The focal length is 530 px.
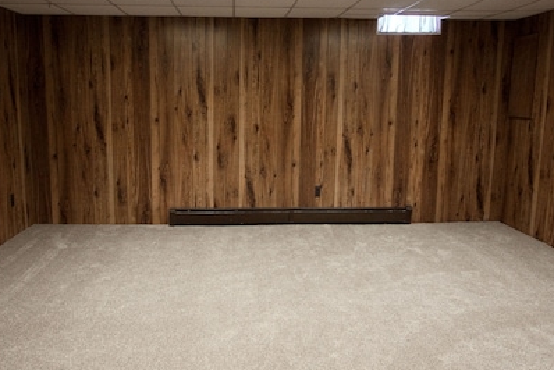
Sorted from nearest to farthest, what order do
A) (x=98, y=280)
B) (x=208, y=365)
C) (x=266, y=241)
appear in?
1. (x=208, y=365)
2. (x=98, y=280)
3. (x=266, y=241)

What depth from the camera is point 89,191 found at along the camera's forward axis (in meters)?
5.84

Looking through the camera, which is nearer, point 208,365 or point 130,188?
point 208,365

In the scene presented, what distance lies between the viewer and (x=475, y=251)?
5.01 meters

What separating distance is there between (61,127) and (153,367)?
12.2 ft

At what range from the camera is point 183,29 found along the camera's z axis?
571 centimetres

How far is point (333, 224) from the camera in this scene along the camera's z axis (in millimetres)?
5969

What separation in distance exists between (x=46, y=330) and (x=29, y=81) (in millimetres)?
3360

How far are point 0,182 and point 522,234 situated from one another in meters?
5.28

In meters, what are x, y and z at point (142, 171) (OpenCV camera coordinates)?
(-1.48, -0.14, 5.85)

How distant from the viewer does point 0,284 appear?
3970 millimetres

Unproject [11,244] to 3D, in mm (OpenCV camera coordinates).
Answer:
(-2524, 565, 5022)

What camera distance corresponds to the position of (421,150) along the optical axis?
6.09 m

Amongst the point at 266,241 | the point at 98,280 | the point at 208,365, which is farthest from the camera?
the point at 266,241

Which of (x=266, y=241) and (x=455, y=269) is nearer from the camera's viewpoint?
(x=455, y=269)

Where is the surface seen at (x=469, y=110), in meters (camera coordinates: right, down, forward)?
(2.18, -0.84, 6.09)

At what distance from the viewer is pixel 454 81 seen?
19.8ft

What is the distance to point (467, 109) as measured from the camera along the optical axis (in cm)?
609

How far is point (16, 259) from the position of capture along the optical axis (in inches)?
180

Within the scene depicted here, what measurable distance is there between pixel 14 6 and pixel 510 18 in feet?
16.3

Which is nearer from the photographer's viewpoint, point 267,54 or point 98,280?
point 98,280

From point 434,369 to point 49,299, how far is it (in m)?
2.59

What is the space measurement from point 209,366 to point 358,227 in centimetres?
335
